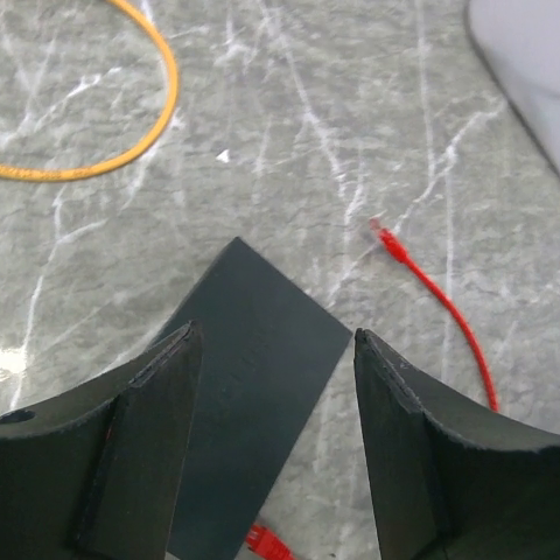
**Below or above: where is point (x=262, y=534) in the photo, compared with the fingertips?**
below

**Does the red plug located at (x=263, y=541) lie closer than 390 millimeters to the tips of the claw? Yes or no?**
yes

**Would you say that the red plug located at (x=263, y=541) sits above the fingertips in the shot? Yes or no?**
no

